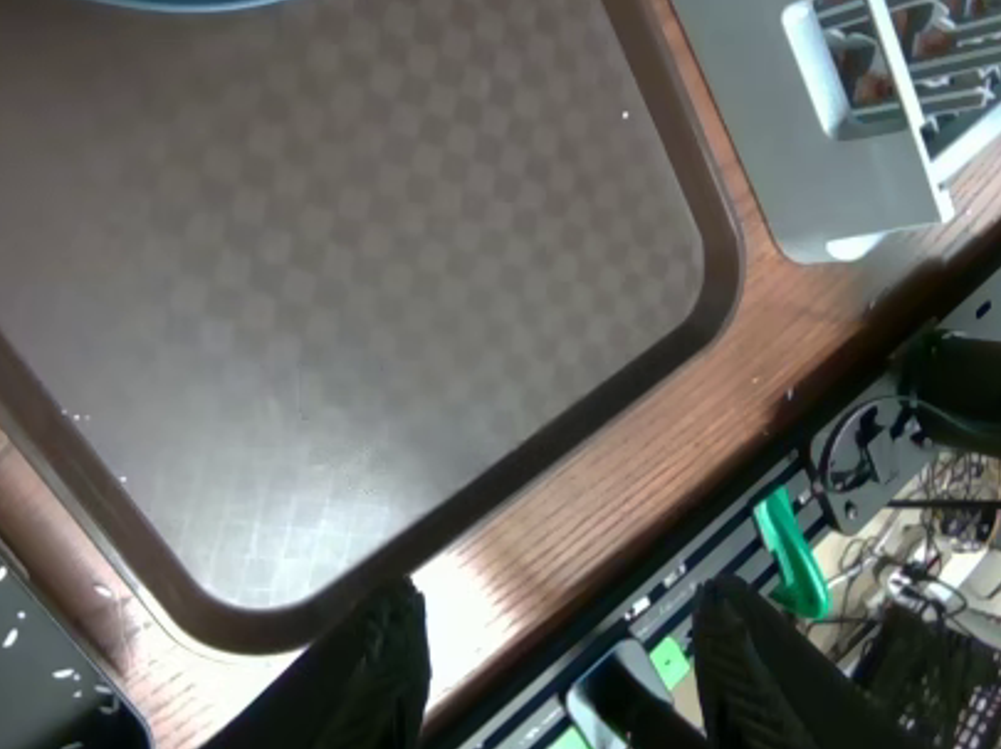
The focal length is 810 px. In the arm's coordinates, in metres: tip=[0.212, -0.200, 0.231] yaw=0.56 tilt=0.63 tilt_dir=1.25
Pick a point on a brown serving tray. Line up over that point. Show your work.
Brown serving tray: pixel (302, 245)
Where the gripper would land: (239, 378)
Gap right in the picture ≈ 0.025 m
Gap up in the picture ≈ 0.051 m
Picture right, in the arm's axes = (cos(yaw), sin(yaw)) = (cos(0.56), sin(0.56)) = (0.847, 0.531)
Picture up, in the arm's axes = (-sin(yaw), cos(yaw)) = (-0.531, 0.847)
Move = gap right × picture right + gap up × picture up = 0.025 × (0.847, 0.531) + 0.051 × (-0.531, 0.847) = (-0.006, 0.056) m
Goal = tip + move = (0.212, -0.200) + (-0.006, 0.056) = (0.206, -0.144) m
Distance to move = √((-0.006)² + 0.056²) = 0.056 m
Lined up before the move (within 0.02 m)? 0.056 ≥ 0.02, so no
